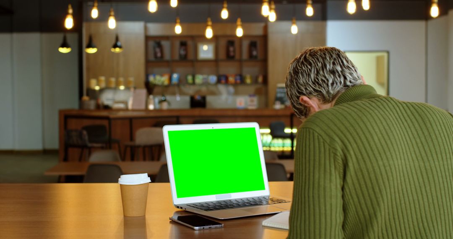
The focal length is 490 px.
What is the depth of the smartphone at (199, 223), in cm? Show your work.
Opposite edges: (169, 218), (223, 225)
Real span across the view: about 17.7 cm
Apparent span = sqrt((223 - 169)^2 + (225 - 218)^2) = 54 px
Distance from the camera = focal length * real span / apparent span = 490 * 17.7 / 54 = 160.6 cm
